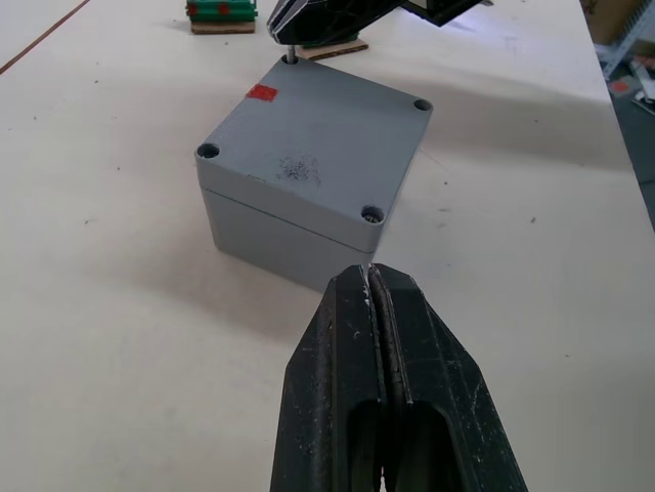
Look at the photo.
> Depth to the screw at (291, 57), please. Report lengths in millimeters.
The depth is 177mm.
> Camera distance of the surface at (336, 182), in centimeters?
Looks like 13.9cm.
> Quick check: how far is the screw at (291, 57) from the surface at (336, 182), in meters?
Looks like 0.074m.
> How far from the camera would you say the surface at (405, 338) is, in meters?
It's about 0.066m away.
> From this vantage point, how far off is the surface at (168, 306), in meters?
Roughly 0.171m from the viewpoint.
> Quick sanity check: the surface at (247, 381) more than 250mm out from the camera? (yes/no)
no
